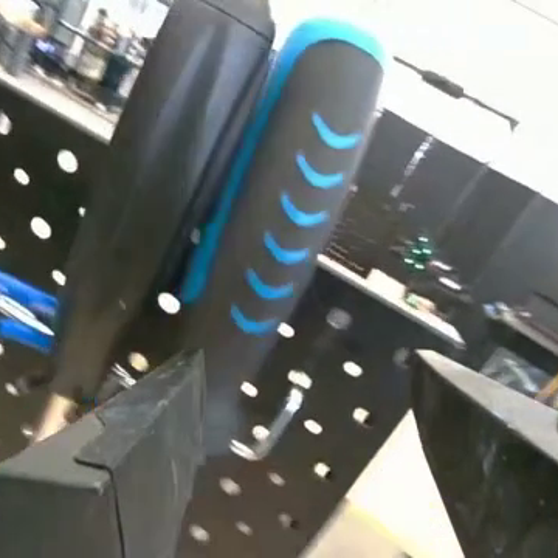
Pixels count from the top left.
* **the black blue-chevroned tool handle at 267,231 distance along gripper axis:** 0.02 m
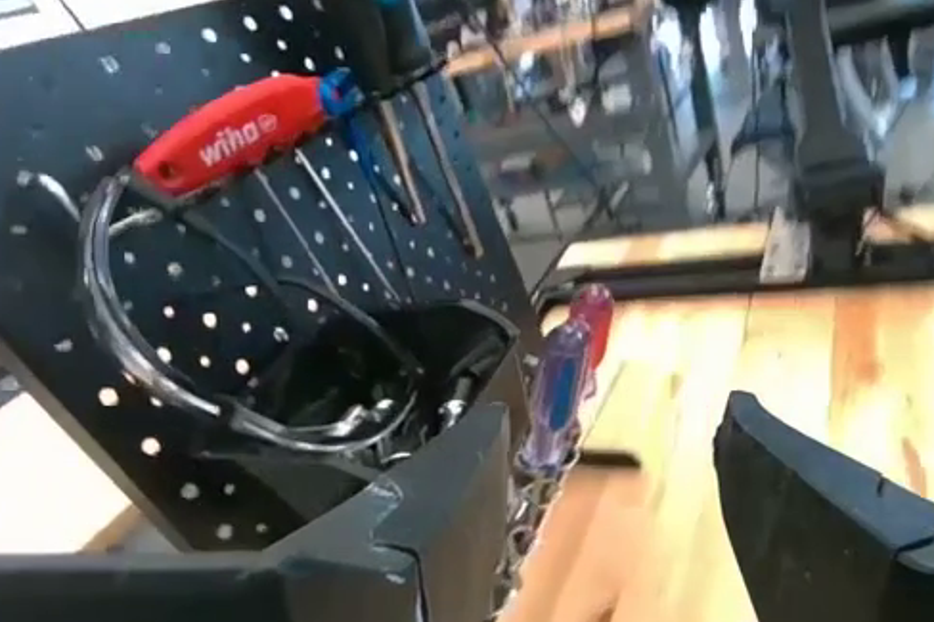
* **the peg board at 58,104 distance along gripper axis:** 0.13 m
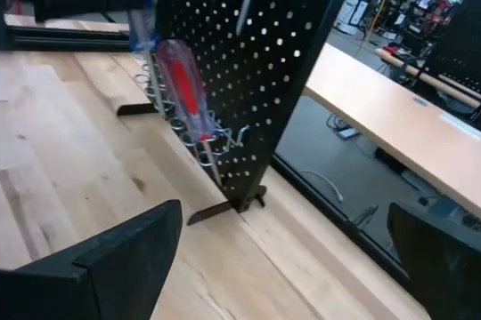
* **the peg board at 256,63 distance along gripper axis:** 0.23 m
